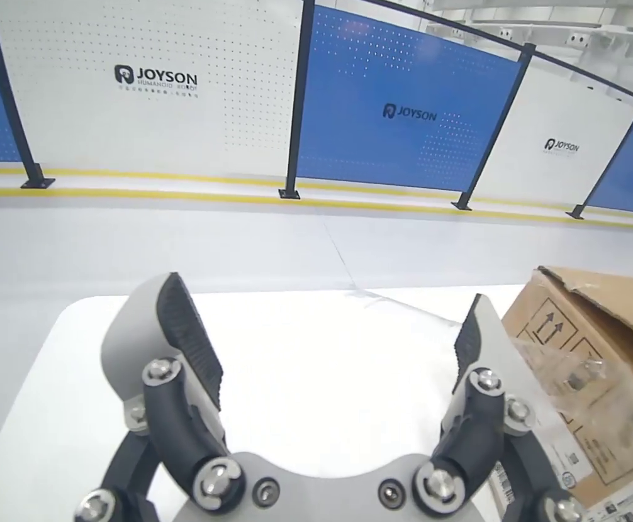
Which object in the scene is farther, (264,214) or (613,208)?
(613,208)

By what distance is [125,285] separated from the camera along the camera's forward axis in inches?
46.42

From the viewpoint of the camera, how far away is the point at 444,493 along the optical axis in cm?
5.1

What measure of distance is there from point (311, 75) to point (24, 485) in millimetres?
1975

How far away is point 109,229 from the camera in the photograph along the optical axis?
145.8cm

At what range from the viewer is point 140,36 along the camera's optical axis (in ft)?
4.774

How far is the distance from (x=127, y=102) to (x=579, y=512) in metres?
2.078

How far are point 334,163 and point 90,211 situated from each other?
1.450m

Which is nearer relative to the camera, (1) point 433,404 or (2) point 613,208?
(1) point 433,404

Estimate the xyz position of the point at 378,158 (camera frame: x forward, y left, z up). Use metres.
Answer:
(2.127, -0.433, 0.712)

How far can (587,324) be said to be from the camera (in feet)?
0.520

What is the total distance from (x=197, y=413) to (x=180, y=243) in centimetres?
152.5

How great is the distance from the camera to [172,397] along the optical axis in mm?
72

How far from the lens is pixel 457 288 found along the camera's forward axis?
457mm

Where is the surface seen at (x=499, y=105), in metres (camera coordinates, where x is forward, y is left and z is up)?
(2.057, -1.261, 1.080)

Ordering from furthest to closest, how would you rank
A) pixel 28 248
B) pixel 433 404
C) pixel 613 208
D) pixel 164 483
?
1. pixel 613 208
2. pixel 28 248
3. pixel 433 404
4. pixel 164 483

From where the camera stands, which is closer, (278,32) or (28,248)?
(28,248)

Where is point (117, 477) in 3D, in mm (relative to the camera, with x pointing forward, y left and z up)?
(72, 52, -55)

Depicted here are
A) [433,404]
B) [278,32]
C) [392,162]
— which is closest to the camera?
[433,404]

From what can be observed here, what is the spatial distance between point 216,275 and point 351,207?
45.37 inches

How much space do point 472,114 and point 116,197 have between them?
2.317 m

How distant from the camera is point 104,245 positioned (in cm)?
135.5

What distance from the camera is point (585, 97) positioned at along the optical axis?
6.881ft
